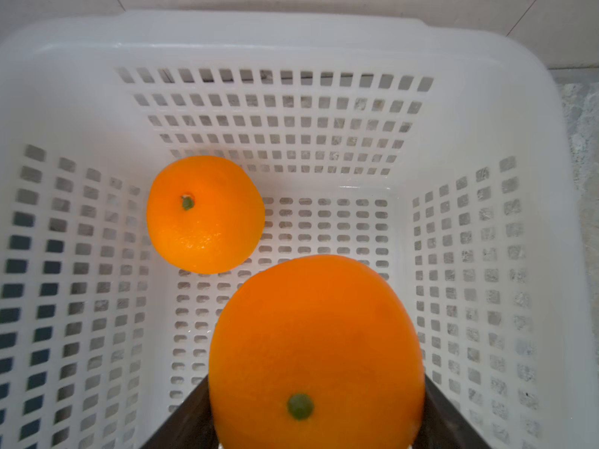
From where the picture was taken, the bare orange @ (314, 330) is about 2.6 in away.
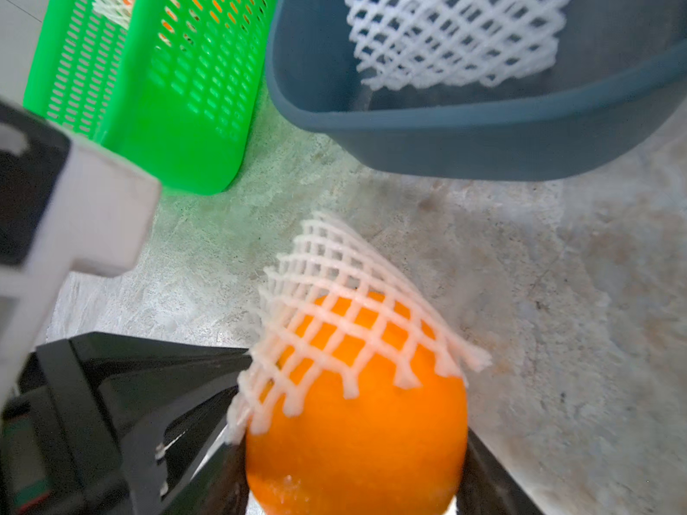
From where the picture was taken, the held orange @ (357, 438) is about 2.7 in away.
